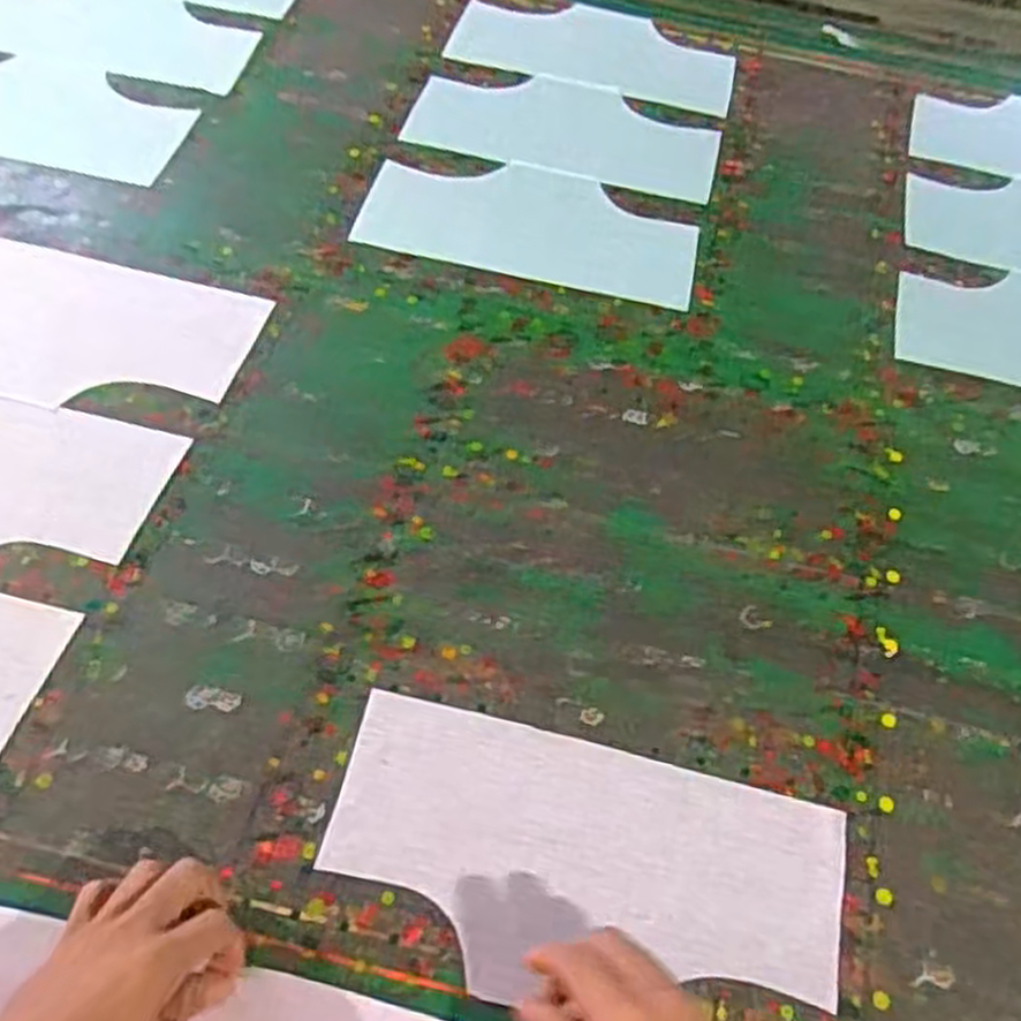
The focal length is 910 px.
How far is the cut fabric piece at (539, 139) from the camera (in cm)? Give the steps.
Endpoints: (416, 99), (717, 162)
Actual span ≈ 31.4 cm
Span in the image = √((717 - 416)² + (162 - 99)²) = 308 px
Depth = focal length × actual span / span in the image = 910 × 31.4 / 308 = 92.8 cm
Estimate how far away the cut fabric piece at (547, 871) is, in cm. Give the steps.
Endpoints: (326, 824), (839, 959)
Actual span ≈ 31.6 cm
Span in the image = √((839 - 326)² + (959 - 824)²) = 530 px
Depth = focal length × actual span / span in the image = 910 × 31.6 / 530 = 54.3 cm
